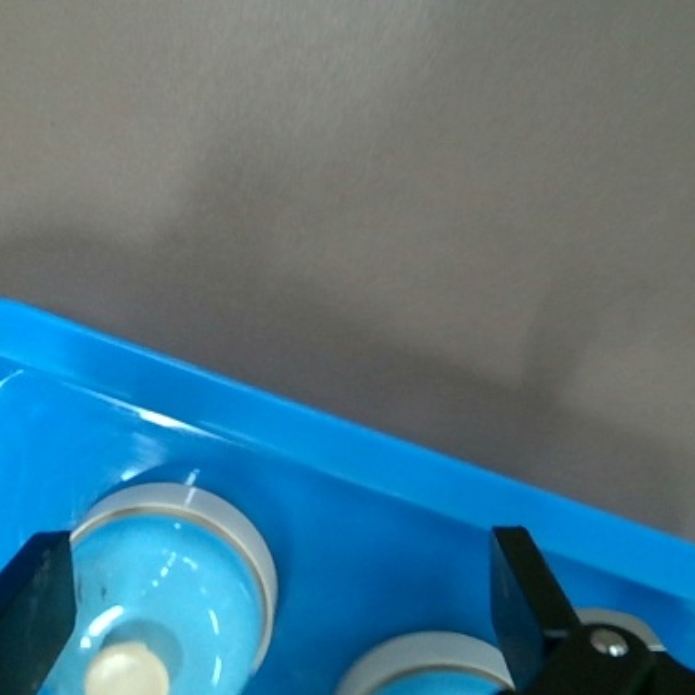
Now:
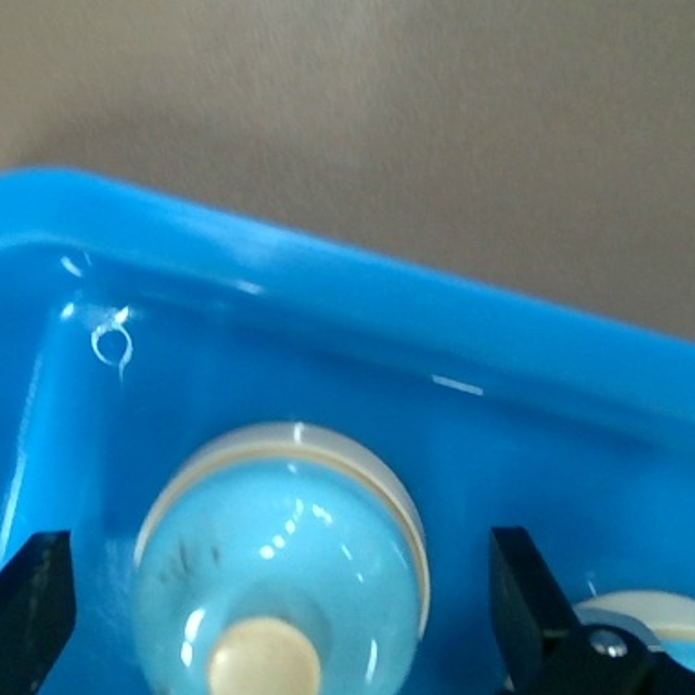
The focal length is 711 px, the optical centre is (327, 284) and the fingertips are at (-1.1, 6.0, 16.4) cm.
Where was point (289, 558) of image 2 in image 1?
[159, 596]
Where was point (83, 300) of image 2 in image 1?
[13, 381]
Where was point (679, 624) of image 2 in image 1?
[472, 663]
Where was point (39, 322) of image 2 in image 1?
out of view
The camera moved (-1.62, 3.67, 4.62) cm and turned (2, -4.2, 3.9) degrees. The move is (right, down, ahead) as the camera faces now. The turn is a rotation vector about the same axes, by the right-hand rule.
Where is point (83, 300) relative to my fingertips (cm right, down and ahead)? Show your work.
In image 1: (13, 381)
Lens distortion: small
Corrected for the turn = (13, 381) rotated by (-2, 4.2, -3.9) degrees = (80, 422)
Parallax in y = 422 - 300 = 122 px
Pixels from centre = 422 - 284 = 138 px
Depth = (focal length * move down - pixels from centre * move ahead) / parallax = (711 * 3.67 - 138 * 4.62) / 122 = (2609.37 - 637.56) / 122 = 1971.81 / 122 = 16.2 cm
Right of the camera = (x - centre x) * depth / focal length = (83 - 327) * 16.2 / 711 = -5.6 cm
Down from the camera = (y - centre y) * depth / focal length = (300 - 284) * 16.2 / 711 = 0.4 cm
Offset = (right, down, depth) - fingertips = (-5.6, 0.4, 16.2) - (-1.1, 6.0, 16.4) = (-4.5, -5.6, -0.2) cm
Between the fingers? no
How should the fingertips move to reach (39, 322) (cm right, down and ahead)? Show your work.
In image 1: out of view, so can't triangulate
Depth ~ 15.6 cm
Right of the camera = (x - centre x) * depth / focal length = (39 - 327) * 15.6 / 711 = -6.3 cm
Down from the camera = (y - centre y) * depth / focal length = (322 - 284) * 15.6 / 711 = 0.8 cm
Offset = (right, down, depth) - fingertips = (-6.3, 0.8, 15.6) - (-1.1, 6.0, 16.4) = (-5.2, -5.2, -0.8) cm
Between the fingers? no
